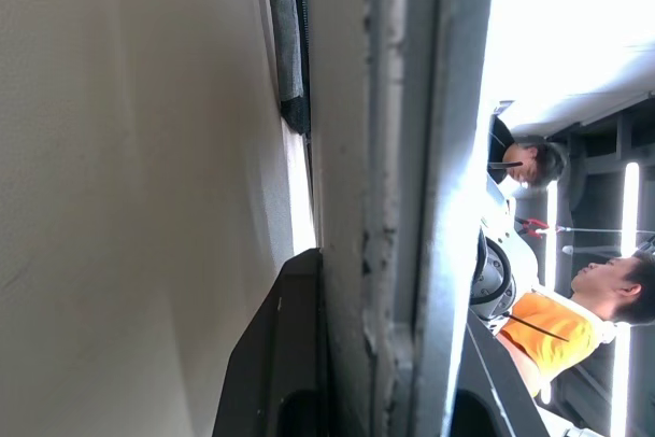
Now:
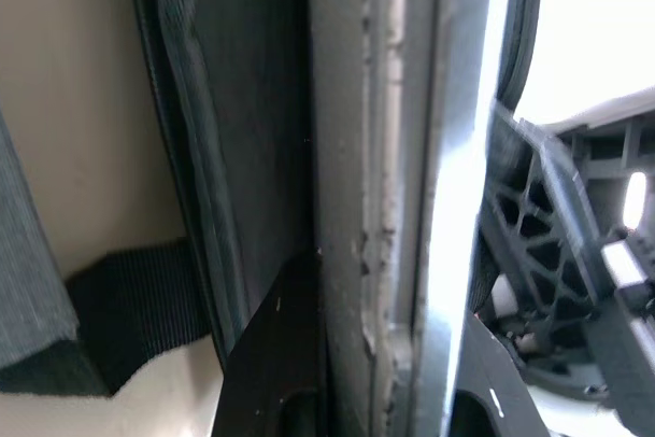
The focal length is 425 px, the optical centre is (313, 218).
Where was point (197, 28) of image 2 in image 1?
out of view
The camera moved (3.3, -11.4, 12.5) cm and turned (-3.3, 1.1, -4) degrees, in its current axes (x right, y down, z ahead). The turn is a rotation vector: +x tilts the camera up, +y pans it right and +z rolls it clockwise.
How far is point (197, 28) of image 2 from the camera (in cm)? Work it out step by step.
Match in image 1: out of view, so can't triangulate
Depth ≈ 7.3 cm
